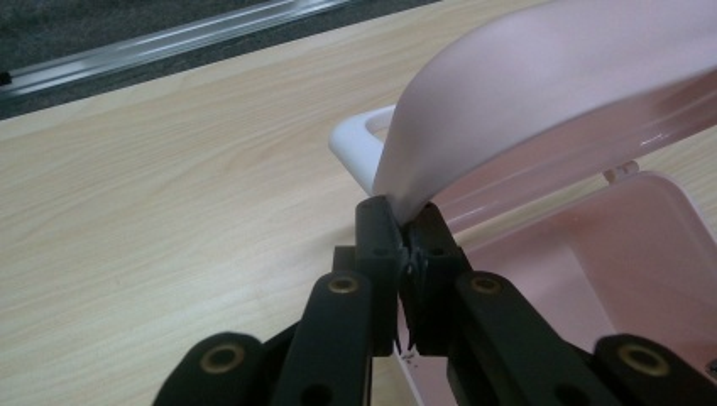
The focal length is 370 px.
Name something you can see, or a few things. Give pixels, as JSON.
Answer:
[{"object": "white handle", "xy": [359, 144]}]

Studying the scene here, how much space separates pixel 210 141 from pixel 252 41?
3.025ft

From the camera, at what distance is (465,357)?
0.073m

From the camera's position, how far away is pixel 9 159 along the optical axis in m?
0.321

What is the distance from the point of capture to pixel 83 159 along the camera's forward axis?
32.8 cm

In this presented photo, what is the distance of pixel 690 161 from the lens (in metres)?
0.401

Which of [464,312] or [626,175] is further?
[626,175]

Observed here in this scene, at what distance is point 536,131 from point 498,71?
0.015 meters

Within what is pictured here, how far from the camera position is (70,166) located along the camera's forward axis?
1.066ft

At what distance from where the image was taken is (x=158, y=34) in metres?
1.058

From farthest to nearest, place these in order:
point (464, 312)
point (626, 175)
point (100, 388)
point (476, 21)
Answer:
point (476, 21) > point (100, 388) > point (626, 175) > point (464, 312)

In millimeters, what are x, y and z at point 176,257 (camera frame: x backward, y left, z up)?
(-316, 157, -47)

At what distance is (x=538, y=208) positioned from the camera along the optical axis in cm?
36.0

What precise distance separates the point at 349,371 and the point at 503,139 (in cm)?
5.3

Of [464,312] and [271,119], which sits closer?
[464,312]

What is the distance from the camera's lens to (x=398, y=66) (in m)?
0.388

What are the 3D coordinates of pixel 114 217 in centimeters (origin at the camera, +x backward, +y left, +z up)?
(-31.8, 21.4, -1.2)

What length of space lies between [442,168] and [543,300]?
0.312 m
